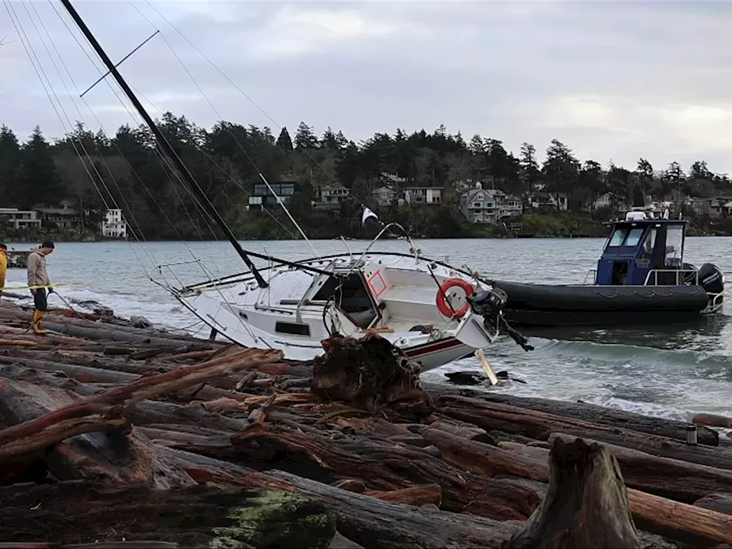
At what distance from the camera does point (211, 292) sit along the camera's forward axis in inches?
600

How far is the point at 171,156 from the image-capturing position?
14084mm

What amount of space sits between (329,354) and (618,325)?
57.1 feet

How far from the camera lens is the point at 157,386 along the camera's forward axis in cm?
433

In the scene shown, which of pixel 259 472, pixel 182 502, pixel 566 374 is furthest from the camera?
pixel 566 374

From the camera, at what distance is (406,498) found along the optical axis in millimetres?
4165

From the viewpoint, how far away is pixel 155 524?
3.14 meters

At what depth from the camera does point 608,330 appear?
22.1m

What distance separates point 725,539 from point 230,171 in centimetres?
6887

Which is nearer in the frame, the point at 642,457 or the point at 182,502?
the point at 182,502

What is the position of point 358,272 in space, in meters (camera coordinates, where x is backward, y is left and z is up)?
(-13.23, 0.12, 0.03)

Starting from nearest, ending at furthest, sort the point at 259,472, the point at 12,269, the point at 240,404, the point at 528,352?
the point at 259,472 < the point at 240,404 < the point at 528,352 < the point at 12,269

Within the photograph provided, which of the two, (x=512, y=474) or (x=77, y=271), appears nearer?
(x=512, y=474)

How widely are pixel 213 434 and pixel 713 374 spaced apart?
13.7 metres

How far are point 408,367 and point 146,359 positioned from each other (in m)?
4.22

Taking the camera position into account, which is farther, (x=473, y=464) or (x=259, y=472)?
(x=473, y=464)

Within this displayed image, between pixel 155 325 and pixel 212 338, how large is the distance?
7784 mm

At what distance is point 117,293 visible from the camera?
37.2 meters

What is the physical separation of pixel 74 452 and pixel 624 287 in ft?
69.3

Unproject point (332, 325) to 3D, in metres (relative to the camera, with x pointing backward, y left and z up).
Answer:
(-12.54, 0.54, -0.84)

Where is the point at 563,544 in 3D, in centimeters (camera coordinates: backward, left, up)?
(-269, -69, -94)

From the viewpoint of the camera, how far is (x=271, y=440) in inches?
186

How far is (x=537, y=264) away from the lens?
63477 mm
